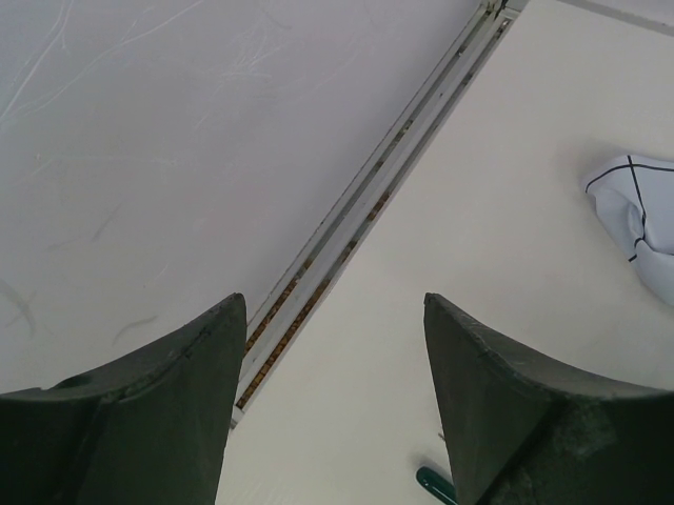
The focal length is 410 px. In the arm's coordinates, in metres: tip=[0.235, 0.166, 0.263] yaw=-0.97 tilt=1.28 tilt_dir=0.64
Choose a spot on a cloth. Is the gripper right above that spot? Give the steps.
Cloth: at (630, 188)
Spot straight below the gripper: (372, 378)
Gap right in the image ≈ 0.240 m
Gap up in the image ≈ 0.153 m
Image right, in the arm's axes = (cos(yaw), sin(yaw)) = (cos(-0.97), sin(-0.97)) = (0.565, -0.825)
Image up, in the arm's axes = (-sin(yaw), cos(yaw)) = (0.825, 0.565)
Move = gap right * image right + gap up * image up = 0.240 * (0.565, -0.825) + 0.153 * (0.825, 0.565) = (0.262, -0.112) m
New position = tip + move = (0.235, 0.166) + (0.262, -0.112) = (0.497, 0.054) m
Distance to move = sqrt(0.262^2 + (-0.112)^2) = 0.285 m
Lined up (within 0.02 m)? 0.285 >= 0.02, so no
